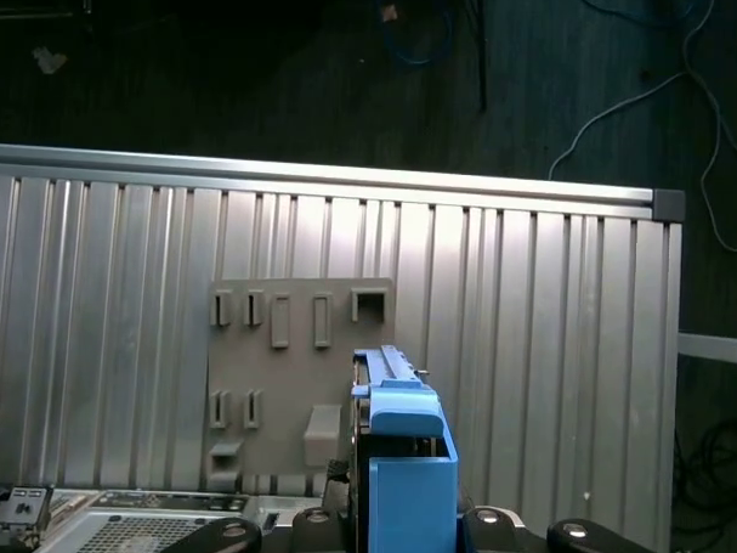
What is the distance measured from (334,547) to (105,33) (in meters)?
1.67

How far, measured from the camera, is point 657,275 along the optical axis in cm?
55.8

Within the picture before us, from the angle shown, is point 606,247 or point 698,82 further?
point 698,82

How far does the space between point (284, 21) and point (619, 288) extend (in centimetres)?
124.2

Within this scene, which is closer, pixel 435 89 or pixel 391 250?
pixel 391 250

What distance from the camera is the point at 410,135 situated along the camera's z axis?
1372 mm

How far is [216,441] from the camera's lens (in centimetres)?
52.9

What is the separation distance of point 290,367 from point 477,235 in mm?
260

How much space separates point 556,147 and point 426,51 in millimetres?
466

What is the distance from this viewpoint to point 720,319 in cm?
137.3

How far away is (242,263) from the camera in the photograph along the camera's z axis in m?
0.54

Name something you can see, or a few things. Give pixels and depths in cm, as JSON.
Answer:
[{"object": "grey holder plate", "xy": [293, 383], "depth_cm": 53.1}, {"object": "ribbed table", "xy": [559, 346], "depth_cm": 55.1}, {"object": "blue bracket", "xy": [407, 468], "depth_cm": 10.9}]

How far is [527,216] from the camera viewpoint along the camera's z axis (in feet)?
1.82

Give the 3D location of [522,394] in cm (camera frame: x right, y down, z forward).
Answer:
(17.6, 13.4, 54.7)

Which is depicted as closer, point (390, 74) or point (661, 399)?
point (661, 399)

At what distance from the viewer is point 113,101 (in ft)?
4.47

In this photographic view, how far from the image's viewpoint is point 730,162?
1.40 metres

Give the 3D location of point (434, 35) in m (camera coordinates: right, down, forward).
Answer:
(0.190, -0.698, 1.389)
